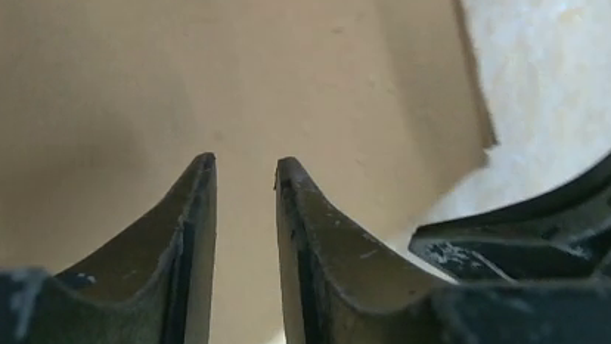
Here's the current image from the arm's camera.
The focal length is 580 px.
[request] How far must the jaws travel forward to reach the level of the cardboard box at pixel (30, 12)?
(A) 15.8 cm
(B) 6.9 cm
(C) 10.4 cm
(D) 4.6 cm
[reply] (B)
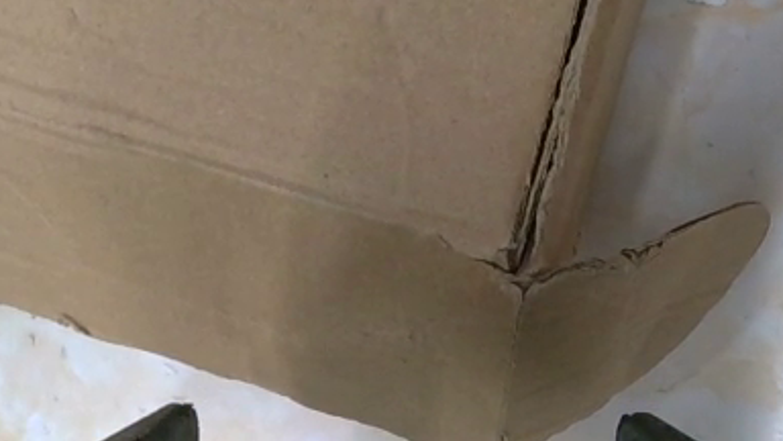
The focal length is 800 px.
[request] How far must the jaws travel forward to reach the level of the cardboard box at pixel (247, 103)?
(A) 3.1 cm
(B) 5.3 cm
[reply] (A)
